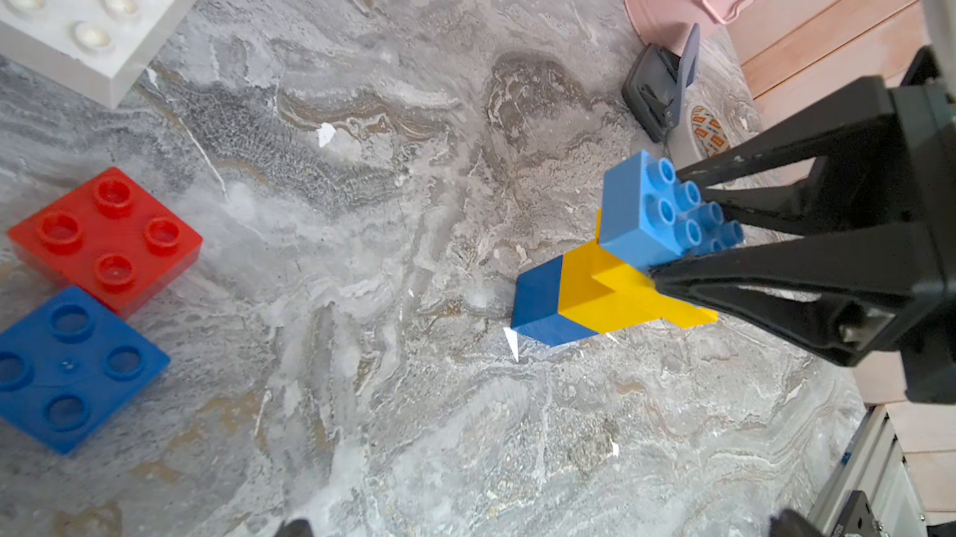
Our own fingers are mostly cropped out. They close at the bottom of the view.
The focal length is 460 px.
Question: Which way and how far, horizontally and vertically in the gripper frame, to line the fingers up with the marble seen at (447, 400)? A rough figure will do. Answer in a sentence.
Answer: Go 44mm left and 57mm down.

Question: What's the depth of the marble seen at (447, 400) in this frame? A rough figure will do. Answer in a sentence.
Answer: I'd estimate 212mm.

